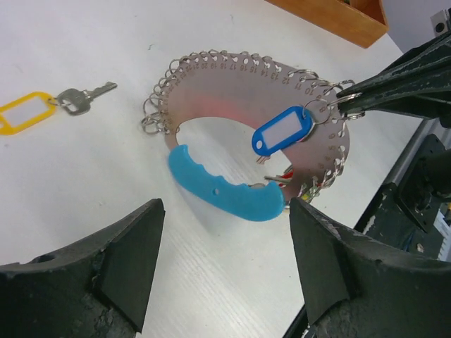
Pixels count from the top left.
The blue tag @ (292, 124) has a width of 2.1 centimeters.
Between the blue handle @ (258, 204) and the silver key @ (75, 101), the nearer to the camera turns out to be the blue handle.
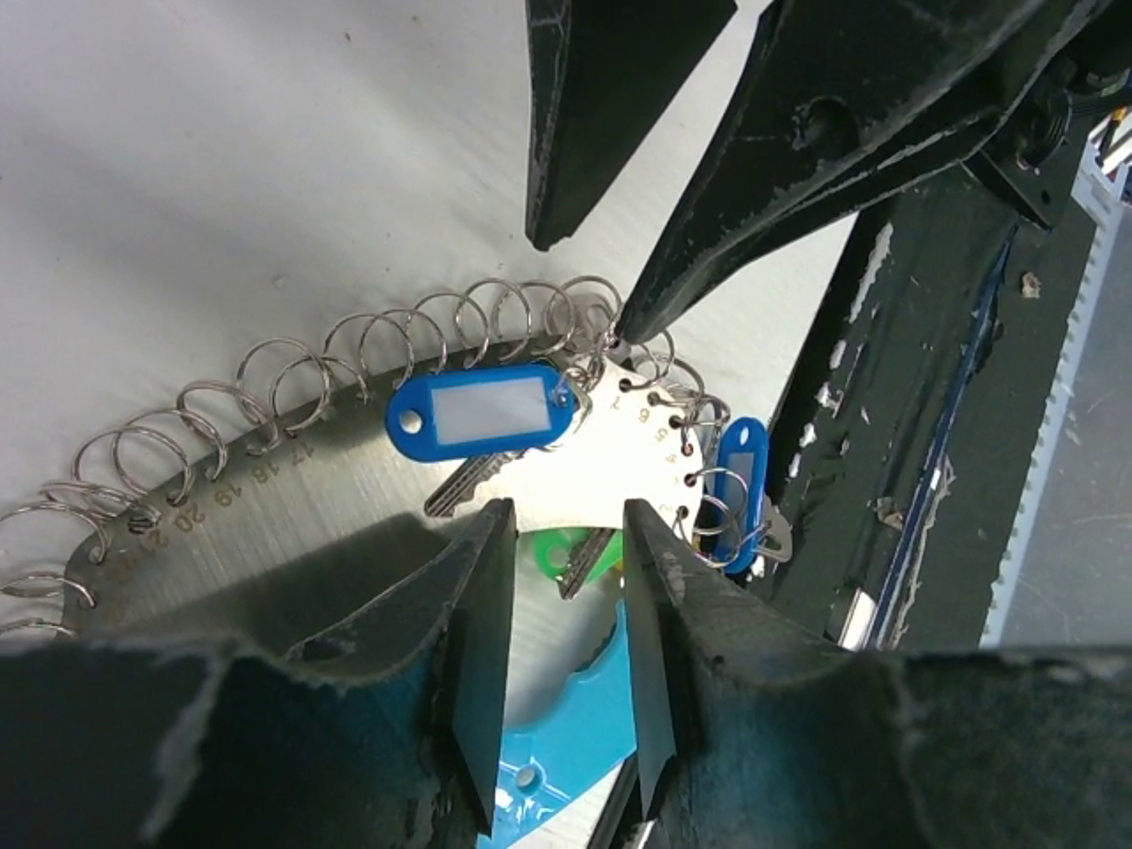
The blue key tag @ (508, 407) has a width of 2.2 centimeters.
